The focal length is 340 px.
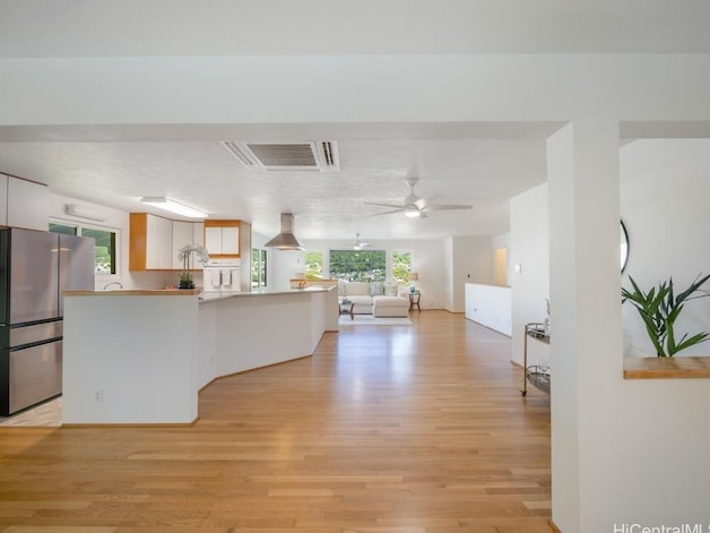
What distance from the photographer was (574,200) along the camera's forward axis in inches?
62.2

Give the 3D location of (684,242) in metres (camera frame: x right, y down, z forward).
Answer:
(2.29, -0.16, 2.38)

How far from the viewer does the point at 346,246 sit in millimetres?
11695

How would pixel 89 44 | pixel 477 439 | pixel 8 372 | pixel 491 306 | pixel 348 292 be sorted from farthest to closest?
pixel 348 292
pixel 491 306
pixel 8 372
pixel 477 439
pixel 89 44

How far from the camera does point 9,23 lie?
144 cm

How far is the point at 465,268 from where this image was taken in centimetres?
1023

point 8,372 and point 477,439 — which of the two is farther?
point 8,372

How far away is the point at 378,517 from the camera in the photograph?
178 centimetres

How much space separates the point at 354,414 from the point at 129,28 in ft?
9.66

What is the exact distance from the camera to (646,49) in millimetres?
1594

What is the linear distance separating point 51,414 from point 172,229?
4.05 m

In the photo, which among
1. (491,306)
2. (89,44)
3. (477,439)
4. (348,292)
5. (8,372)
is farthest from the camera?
(348,292)

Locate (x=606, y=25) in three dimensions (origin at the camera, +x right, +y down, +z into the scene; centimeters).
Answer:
(106, -102, 145)

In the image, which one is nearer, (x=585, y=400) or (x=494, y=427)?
(x=585, y=400)

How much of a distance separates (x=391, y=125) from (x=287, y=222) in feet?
14.7

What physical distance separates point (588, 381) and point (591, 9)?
1571 mm

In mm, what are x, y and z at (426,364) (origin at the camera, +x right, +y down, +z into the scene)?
(956, 1308, 4573)

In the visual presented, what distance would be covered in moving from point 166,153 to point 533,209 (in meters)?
4.12

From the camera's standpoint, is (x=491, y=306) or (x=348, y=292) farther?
(x=348, y=292)

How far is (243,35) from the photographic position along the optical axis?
1.51 m

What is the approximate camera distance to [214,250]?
656 centimetres

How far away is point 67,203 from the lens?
458 cm

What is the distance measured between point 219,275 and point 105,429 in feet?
13.2
